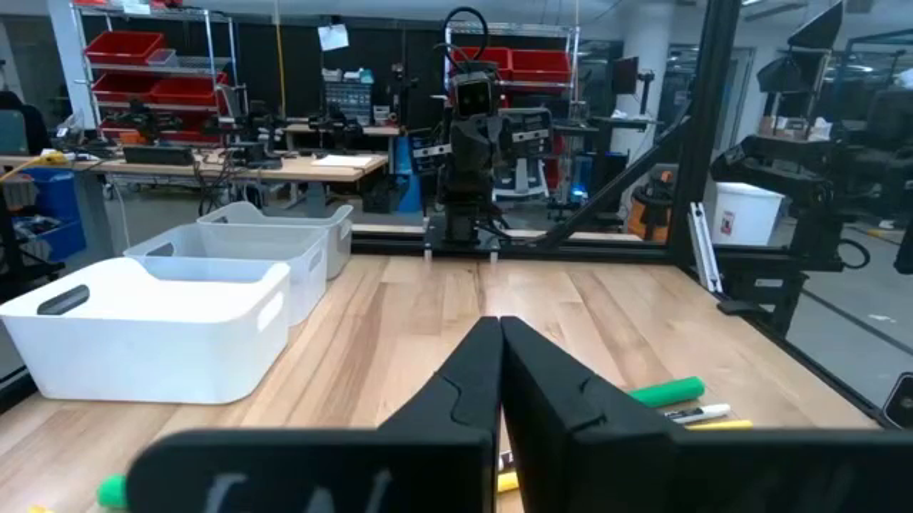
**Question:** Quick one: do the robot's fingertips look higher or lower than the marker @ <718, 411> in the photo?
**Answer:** In the photo, the robot's fingertips appear higher than the marker @ <718, 411>.

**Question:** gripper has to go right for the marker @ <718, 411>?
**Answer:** Yes.

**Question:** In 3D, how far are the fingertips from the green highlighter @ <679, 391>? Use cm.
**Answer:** The fingertips are 35.4 cm from the green highlighter @ <679, 391>.

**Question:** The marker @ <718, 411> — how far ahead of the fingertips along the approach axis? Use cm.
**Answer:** About 22.7 cm, forward only.

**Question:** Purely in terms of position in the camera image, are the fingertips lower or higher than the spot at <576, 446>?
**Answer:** In the camera image, the fingertips appear higher than the spot at <576, 446>.

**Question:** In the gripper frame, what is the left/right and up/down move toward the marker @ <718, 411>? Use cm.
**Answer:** The alignment correction needed for the marker @ <718, 411> in the end effector's frame is 20.8 cm right and 19.8 cm down.

